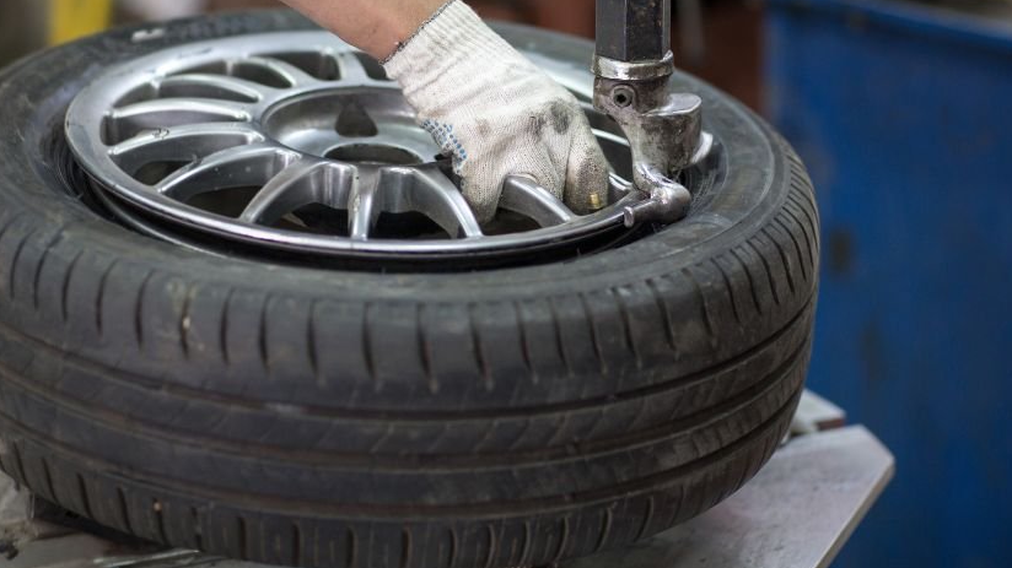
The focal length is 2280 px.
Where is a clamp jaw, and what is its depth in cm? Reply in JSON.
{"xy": [651, 130], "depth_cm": 147.2}
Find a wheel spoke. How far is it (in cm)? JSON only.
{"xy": [181, 144], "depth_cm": 153.8}
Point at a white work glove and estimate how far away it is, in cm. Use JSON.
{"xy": [498, 114], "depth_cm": 149.0}
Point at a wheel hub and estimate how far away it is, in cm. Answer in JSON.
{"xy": [307, 153], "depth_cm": 152.1}
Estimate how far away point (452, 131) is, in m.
1.50
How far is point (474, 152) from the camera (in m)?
1.50
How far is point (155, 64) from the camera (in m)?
1.61
